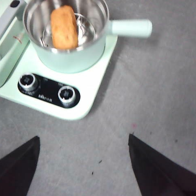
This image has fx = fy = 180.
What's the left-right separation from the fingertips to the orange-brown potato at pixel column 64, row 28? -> 34 mm left
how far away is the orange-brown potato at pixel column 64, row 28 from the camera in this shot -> 328 mm
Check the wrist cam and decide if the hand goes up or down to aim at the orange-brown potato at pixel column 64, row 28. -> Up
